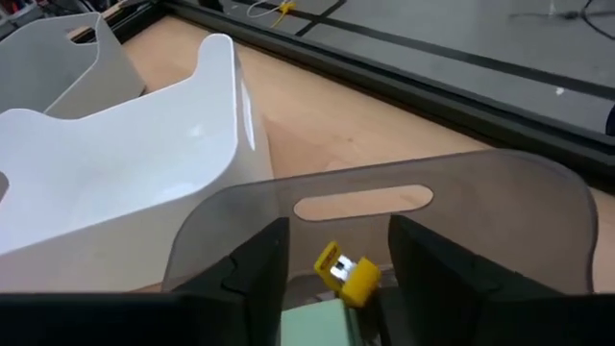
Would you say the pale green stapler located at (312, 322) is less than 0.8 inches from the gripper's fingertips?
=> no
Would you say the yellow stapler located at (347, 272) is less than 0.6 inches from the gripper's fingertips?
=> no
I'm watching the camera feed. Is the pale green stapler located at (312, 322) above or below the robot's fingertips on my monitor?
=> below
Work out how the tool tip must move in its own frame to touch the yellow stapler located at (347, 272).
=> 0.2 inches right, then 1.2 inches down, then 0.6 inches forward
